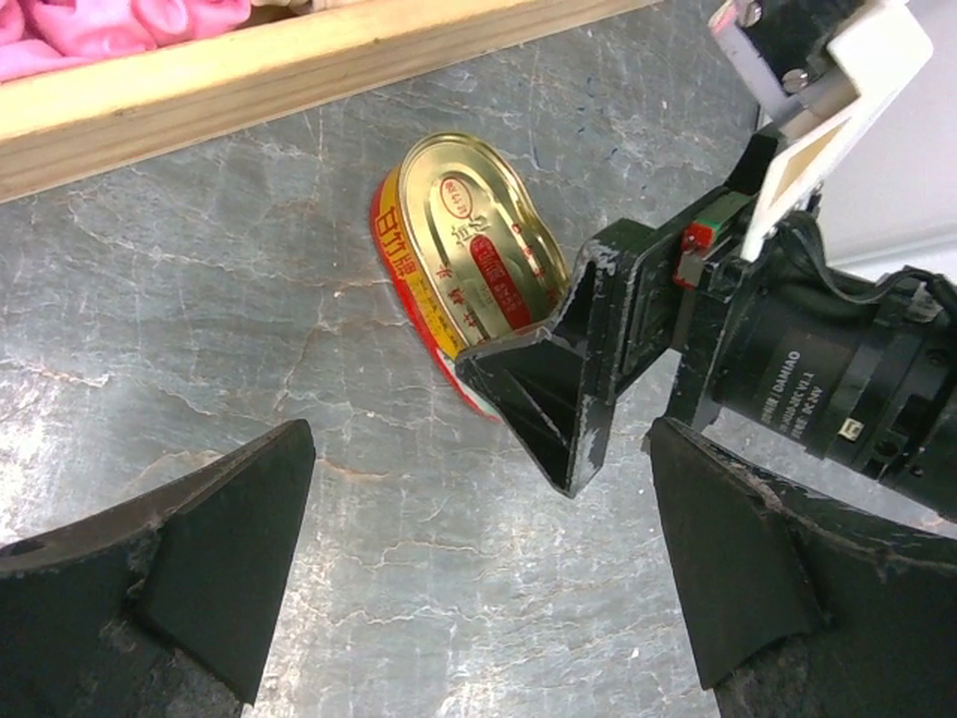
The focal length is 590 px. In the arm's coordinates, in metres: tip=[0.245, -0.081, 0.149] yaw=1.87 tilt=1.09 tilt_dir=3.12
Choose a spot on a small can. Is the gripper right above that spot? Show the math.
Small can: pixel (473, 261)
Going straight down, the gripper lands at: (323, 433)
Gap right in the image: about 0.055 m
Gap up in the image: about 0.078 m
Image right, in the arm's axes = (cos(yaw), sin(yaw)) = (cos(1.87), sin(1.87)) = (-0.295, 0.956)
Image up, in the arm's axes = (-sin(yaw), cos(yaw)) = (-0.956, -0.295)
Move = gap right * image right + gap up * image up = 0.055 * (-0.295, 0.956) + 0.078 * (-0.956, -0.295) = (-0.091, 0.030) m
New position = tip + move = (0.245, -0.081) + (-0.091, 0.030) = (0.154, -0.051) m
Distance to move = sqrt((-0.091)^2 + 0.030^2) = 0.096 m
Lined up (within 0.02 m)? 0.096 >= 0.02, so no
